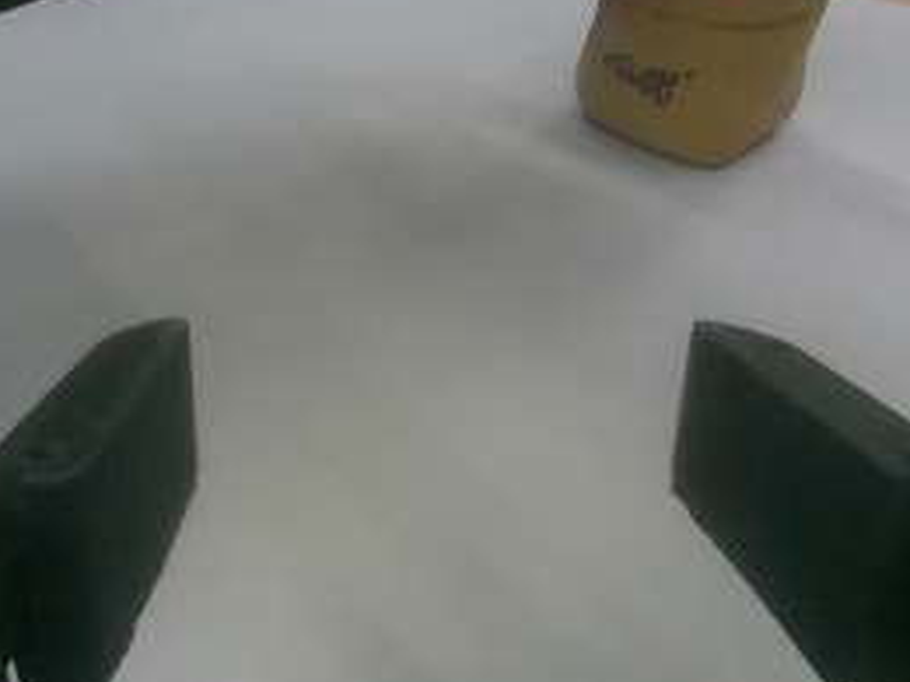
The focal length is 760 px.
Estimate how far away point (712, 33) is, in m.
0.26
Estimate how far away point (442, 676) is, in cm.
17.1
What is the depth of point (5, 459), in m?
0.07
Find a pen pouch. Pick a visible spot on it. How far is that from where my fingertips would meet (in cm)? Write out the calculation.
Where the fingertips would meet: at (426, 359), depth ≈ 11.2 cm
Pen pouch: at (705, 26), depth ≈ 25.8 cm
Forward = object depth - fingertip depth = 25.8 - 11.2 = 14.6 cm
Right of the fingertips ≈ 10.6 cm
Down from the fingertips ≈ -10.5 cm
Total distance = √(forward² + right² + down²) = √(14.6² + 10.6² + (-10.5)²) = 20.9 cm
